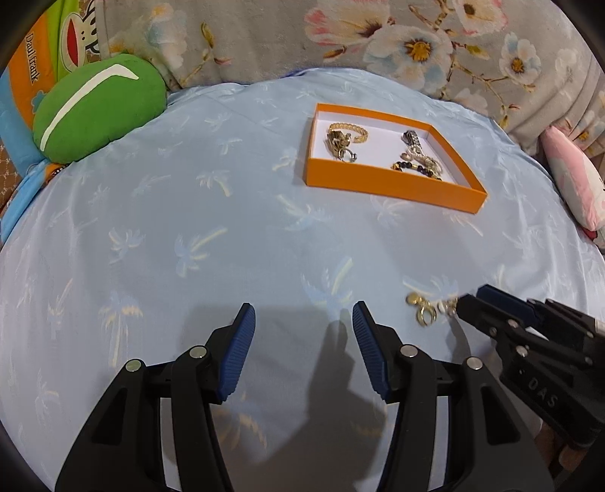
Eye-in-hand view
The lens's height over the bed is 0.13 meters.
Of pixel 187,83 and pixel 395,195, pixel 395,195 is lower.
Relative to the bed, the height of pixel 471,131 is 0.04 meters.
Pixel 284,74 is 0.05 meters above the bed.
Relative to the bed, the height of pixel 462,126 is 0.04 meters.
